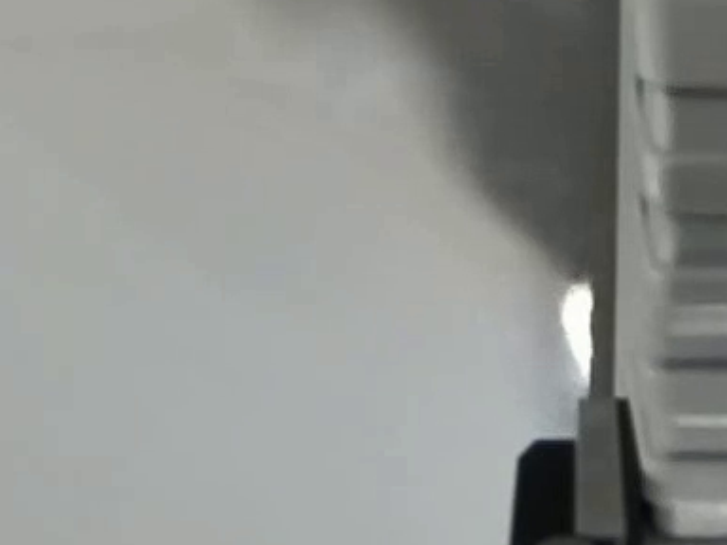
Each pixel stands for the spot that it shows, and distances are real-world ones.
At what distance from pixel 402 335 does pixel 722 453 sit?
0.074m

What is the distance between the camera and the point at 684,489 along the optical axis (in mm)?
137

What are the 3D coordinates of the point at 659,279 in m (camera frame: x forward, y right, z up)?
(0.131, 0.031, -0.001)

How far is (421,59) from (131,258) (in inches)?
2.12

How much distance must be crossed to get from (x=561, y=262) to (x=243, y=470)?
0.217 ft

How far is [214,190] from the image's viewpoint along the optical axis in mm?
191

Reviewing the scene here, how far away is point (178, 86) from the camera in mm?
183

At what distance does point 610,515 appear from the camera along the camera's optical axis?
13.1 cm

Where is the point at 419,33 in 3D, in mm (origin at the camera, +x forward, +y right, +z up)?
(174, 8, 32)

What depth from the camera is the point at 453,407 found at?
20.8cm

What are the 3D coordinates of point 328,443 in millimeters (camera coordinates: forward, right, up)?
(215, -5, -28)

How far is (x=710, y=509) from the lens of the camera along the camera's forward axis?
13.8 cm

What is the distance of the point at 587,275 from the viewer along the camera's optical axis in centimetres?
19.2

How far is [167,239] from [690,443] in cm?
9.1

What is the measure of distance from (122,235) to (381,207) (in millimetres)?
38

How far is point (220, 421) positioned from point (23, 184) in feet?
0.157

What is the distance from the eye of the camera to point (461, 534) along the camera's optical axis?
22.4cm

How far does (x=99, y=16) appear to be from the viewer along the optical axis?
0.179m
